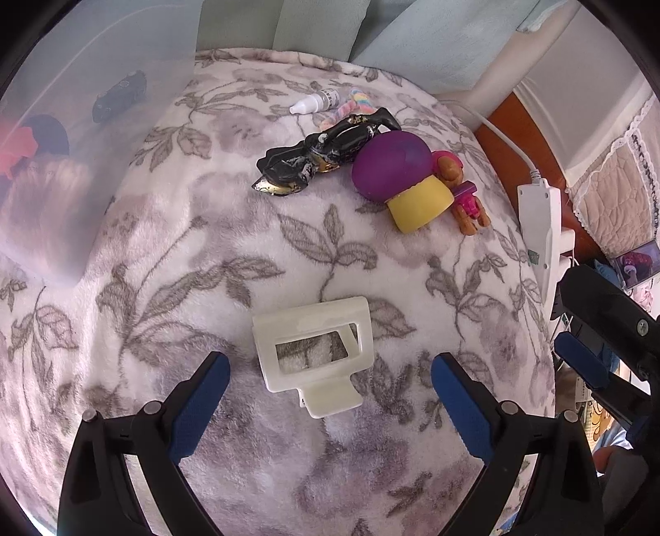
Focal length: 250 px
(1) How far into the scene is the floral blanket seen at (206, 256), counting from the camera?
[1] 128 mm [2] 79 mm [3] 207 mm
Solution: [1] 128 mm
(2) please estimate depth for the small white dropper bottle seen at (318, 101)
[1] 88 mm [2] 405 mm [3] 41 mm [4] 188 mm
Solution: [4] 188 mm
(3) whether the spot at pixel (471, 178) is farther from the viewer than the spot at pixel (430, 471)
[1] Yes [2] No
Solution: [1] Yes
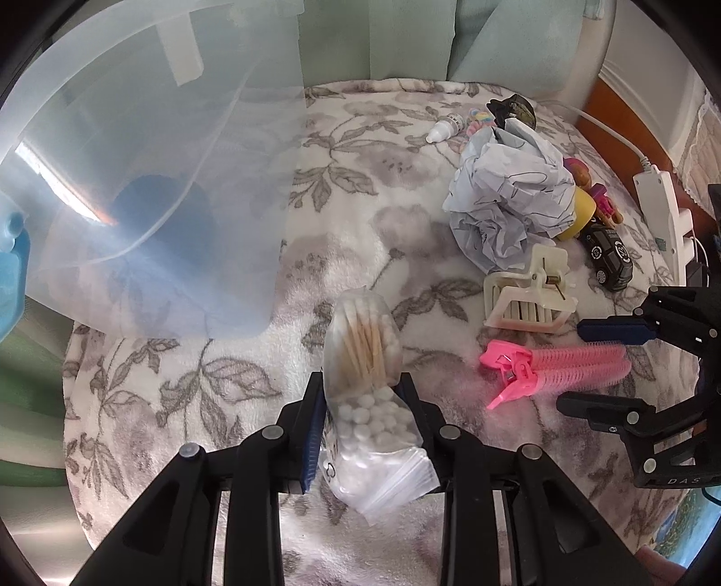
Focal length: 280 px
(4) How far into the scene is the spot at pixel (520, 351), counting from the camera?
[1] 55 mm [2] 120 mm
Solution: [2] 120 mm
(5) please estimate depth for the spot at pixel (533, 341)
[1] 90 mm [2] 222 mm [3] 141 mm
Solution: [3] 141 mm
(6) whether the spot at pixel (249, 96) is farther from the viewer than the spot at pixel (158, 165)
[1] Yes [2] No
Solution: [1] Yes
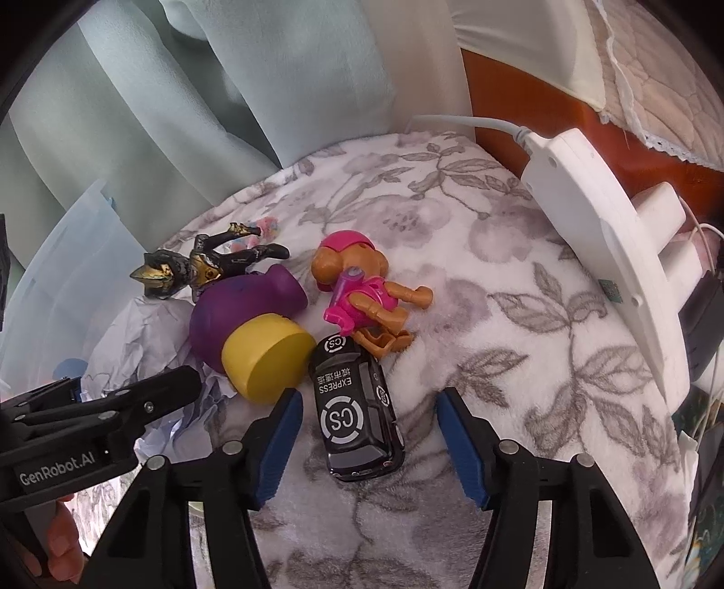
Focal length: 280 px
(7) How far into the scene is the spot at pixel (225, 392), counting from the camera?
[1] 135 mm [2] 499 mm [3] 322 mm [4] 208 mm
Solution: [1] 135 mm
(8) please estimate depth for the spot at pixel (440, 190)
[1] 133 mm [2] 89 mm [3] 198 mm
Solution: [3] 198 mm
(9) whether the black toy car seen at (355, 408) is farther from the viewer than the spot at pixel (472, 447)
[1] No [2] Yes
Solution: [2] Yes
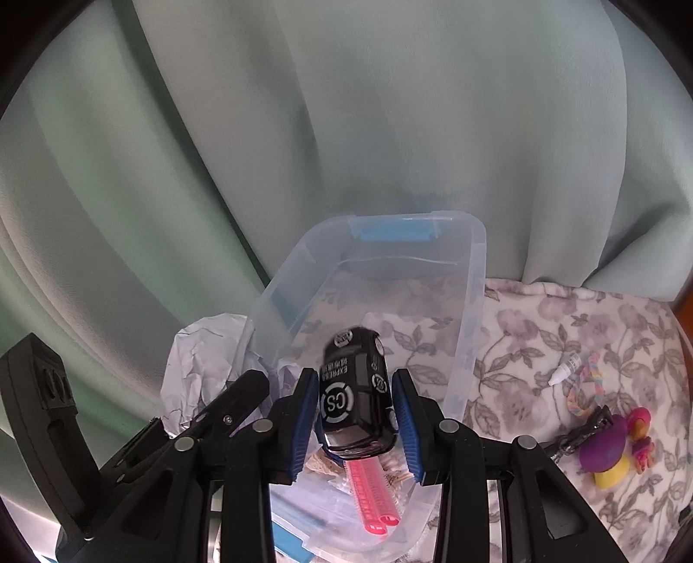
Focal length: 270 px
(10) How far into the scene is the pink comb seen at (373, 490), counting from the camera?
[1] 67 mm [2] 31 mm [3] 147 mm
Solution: [3] 147 mm
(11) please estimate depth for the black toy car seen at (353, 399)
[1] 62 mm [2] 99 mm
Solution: [2] 99 mm
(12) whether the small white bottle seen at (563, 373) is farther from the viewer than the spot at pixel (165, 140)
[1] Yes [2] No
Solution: [1] Yes
